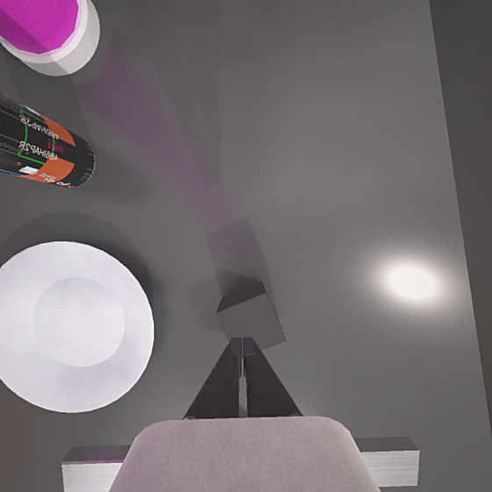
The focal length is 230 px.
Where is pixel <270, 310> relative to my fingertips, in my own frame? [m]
Right: 0.024 m, up: 0.010 m, forward: 0.041 m.

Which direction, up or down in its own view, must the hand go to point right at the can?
Up.

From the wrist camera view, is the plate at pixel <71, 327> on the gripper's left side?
Yes.

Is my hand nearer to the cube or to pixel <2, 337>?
The cube.

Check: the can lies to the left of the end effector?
Yes.

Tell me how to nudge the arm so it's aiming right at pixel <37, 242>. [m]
Left: 0.213 m, up: 0.064 m.

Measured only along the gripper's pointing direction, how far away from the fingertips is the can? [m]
0.033 m.

